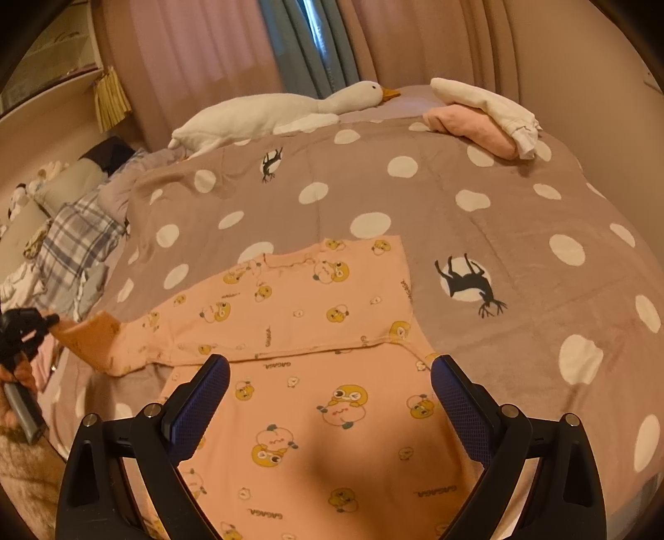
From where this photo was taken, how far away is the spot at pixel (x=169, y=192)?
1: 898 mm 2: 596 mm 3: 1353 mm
2
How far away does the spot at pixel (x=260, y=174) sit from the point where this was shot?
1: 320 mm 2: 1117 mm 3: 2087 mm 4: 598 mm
4
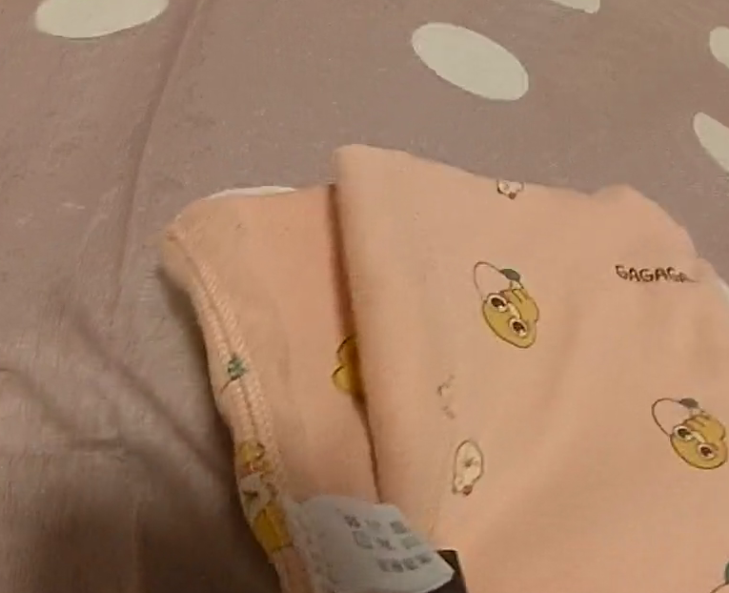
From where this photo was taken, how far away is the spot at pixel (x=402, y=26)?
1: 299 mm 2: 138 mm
1
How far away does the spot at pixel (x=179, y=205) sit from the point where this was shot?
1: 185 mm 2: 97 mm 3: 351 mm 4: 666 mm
1
